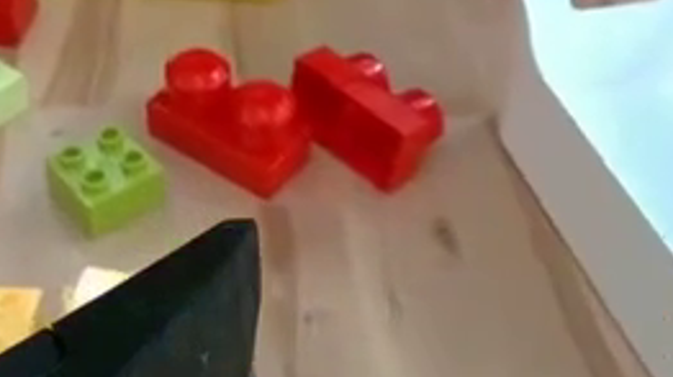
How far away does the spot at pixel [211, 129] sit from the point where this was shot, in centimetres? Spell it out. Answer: thirty-four centimetres
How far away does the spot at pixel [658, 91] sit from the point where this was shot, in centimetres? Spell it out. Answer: forty centimetres
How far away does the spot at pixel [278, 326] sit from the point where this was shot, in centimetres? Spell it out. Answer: thirty-one centimetres
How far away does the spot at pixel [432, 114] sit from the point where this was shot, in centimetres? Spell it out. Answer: thirty-five centimetres
